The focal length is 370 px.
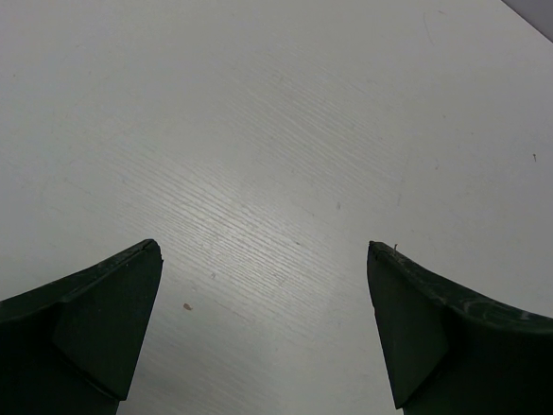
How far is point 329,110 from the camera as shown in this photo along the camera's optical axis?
34.8cm

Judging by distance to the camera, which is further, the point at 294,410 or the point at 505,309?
the point at 294,410

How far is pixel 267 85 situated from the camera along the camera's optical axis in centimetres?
33.4

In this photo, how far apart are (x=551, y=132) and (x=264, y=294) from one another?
1.288 ft

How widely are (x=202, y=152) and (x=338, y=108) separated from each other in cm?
13.7

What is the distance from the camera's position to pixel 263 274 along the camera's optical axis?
0.30 metres

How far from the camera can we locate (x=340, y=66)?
14.22 inches

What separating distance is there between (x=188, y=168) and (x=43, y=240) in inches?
4.50

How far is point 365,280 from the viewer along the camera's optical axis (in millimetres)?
324

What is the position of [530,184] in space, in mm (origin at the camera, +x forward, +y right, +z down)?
(405, 280, -25)

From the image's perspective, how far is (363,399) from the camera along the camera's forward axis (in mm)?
302

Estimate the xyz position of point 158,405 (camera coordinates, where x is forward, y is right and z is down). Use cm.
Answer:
(25.7, -8.3, 13.8)

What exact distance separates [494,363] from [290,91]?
1.009ft

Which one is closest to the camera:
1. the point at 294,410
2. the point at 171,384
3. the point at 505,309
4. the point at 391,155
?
the point at 505,309

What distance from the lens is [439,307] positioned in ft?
0.27

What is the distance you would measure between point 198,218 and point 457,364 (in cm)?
23.8

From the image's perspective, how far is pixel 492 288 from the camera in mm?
362

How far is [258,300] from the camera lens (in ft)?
0.96

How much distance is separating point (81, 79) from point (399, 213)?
0.962 feet

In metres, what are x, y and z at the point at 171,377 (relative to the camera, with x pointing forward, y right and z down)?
(0.263, -0.075, 0.121)

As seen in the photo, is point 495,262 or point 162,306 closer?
point 162,306

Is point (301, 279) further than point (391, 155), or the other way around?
point (391, 155)

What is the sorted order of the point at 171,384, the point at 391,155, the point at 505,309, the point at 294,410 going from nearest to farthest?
the point at 505,309 → the point at 171,384 → the point at 294,410 → the point at 391,155
